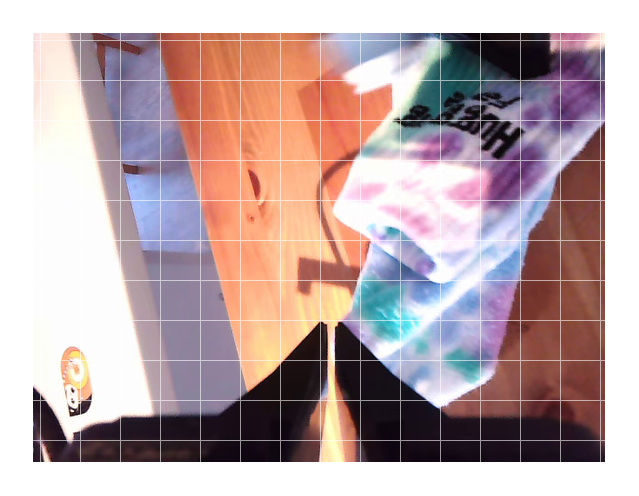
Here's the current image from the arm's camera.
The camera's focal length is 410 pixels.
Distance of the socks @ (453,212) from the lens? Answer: 14 cm
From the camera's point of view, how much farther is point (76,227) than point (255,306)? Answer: 7 cm
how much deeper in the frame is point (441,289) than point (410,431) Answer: 9 cm
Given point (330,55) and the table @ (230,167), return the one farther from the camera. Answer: the table @ (230,167)
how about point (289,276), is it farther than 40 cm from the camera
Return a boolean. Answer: false
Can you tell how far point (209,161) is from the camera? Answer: 25 cm
